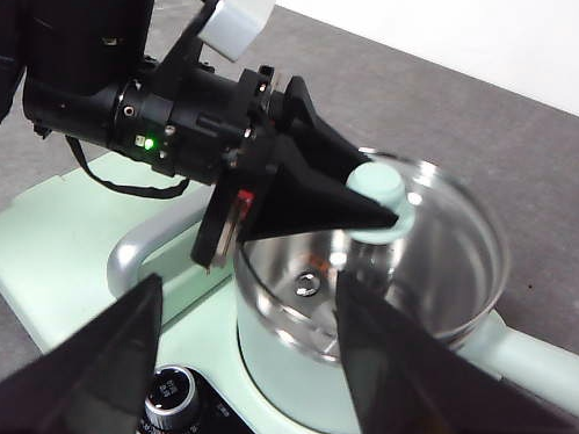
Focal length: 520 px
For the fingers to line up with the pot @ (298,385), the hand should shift 29 millimeters to the right.
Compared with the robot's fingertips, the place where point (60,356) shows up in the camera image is lower.
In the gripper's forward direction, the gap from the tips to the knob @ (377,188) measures 155 millimeters.
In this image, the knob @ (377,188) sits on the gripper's right.
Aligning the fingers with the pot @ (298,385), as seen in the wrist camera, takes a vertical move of 155 millimeters down.
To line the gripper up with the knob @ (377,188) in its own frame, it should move 70 millimeters to the right and 43 millimeters down.
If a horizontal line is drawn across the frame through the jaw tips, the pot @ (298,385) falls below it.
